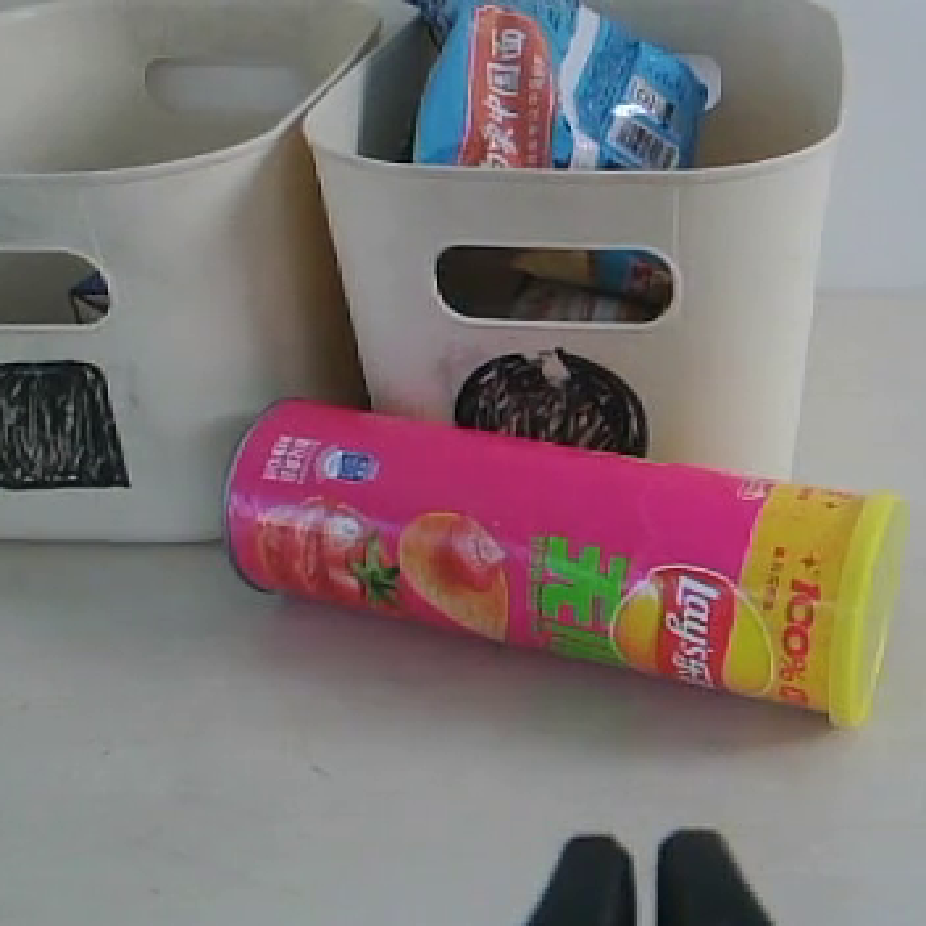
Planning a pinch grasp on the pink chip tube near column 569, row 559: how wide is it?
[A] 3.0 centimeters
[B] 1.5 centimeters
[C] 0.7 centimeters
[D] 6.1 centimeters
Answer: D
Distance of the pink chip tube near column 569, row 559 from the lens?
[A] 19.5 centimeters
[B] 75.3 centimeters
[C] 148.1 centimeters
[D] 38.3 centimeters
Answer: D
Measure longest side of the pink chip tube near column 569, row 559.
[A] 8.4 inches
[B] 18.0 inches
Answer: A
